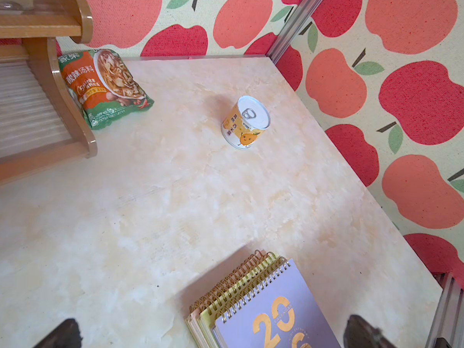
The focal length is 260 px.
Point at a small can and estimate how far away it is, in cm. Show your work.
Position in the image: (244, 124)
Edge pixels: (227, 140), (262, 103)
Span in the image = sqrt((262 - 227)^2 + (140 - 103)^2) = 51 px
Actual span ≈ 9.4 cm
Depth = focal length * actual span / span in the image = 260 * 9.4 / 51 = 47.9 cm
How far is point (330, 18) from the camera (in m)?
0.687
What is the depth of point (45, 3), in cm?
23.6
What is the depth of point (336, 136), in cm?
75.5
